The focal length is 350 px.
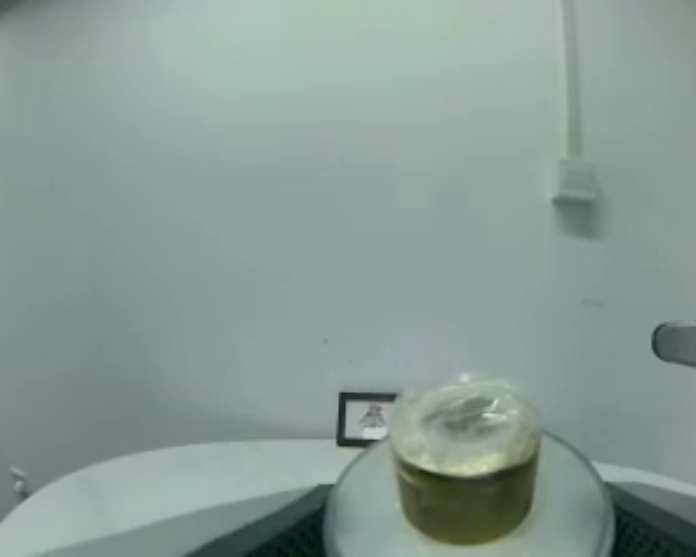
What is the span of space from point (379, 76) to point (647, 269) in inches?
29.56

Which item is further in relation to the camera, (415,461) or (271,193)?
(271,193)

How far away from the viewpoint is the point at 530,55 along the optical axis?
678 mm

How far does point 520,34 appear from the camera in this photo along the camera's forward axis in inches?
26.90

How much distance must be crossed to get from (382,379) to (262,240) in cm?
39.3

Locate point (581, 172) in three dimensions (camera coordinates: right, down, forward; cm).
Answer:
(46.2, -23.5, 61.1)

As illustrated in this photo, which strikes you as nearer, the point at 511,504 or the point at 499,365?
the point at 511,504

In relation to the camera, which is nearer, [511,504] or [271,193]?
[511,504]

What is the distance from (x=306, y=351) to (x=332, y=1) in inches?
32.33

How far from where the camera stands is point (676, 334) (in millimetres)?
140

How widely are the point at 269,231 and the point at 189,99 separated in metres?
0.404

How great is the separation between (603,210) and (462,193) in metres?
0.322

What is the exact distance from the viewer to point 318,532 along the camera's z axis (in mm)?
75

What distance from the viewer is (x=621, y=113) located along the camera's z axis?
2.061ft

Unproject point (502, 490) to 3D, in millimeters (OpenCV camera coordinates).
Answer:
(26, 39, 53)

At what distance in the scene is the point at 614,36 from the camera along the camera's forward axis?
63.1 cm

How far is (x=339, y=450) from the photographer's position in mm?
704

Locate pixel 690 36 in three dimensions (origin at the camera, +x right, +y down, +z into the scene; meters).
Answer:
(0.846, -0.719, 0.576)

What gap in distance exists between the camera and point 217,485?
1.933 feet

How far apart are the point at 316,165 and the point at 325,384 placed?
0.467m

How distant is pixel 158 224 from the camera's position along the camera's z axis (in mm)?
860
